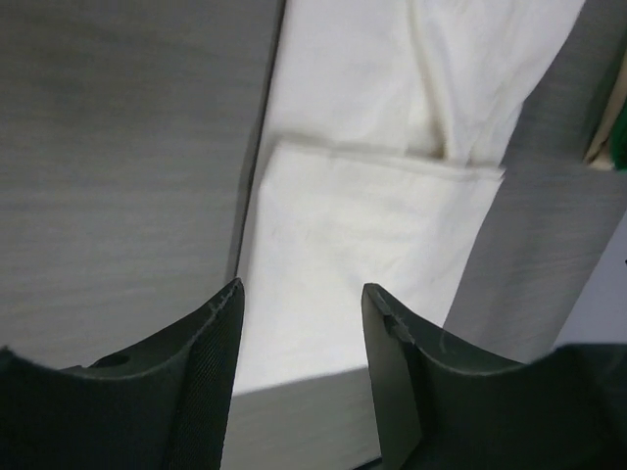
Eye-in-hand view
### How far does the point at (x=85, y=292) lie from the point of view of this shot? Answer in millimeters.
Roughly 234 mm

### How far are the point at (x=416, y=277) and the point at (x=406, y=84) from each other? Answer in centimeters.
Roughly 17.6 cm

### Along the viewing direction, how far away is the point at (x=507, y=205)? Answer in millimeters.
Roughly 421 mm

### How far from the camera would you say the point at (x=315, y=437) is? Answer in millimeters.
Roughly 437 mm

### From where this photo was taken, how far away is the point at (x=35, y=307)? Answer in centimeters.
Roughly 22.3 cm

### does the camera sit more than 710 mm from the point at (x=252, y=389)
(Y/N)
N

